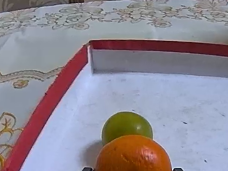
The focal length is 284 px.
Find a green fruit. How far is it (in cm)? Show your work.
Location: (127, 126)
Edges: (101, 130), (149, 123)
Size in the image = sqrt((149 - 101)^2 + (130 - 123)^2) = 49 px
True size ≈ 3.1 cm
Distance = focal length * true size / size in the image = 284 * 3.1 / 49 = 18.0 cm
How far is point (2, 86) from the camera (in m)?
0.28
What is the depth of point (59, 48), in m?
0.35
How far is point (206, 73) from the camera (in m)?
0.28
